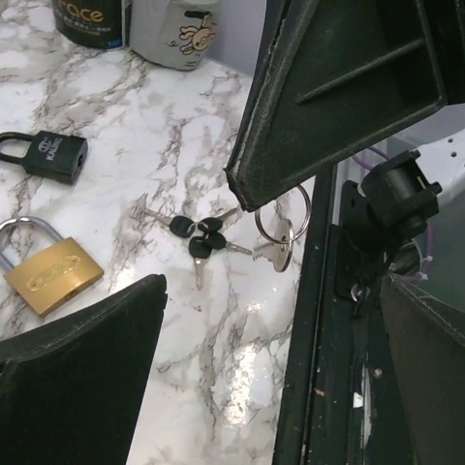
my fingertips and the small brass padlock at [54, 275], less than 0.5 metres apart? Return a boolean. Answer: true
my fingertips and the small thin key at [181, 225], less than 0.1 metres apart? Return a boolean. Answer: false
